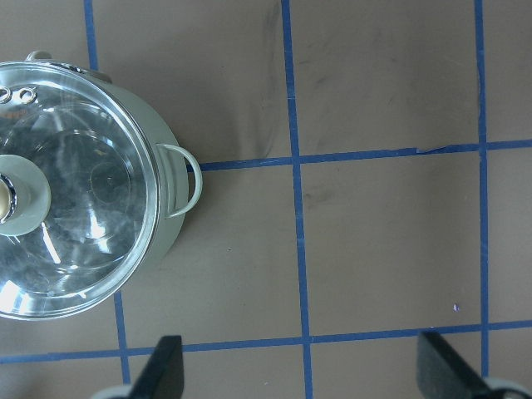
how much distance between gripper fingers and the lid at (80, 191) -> 291 millimeters
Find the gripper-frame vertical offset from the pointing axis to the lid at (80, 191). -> 47 millimeters up
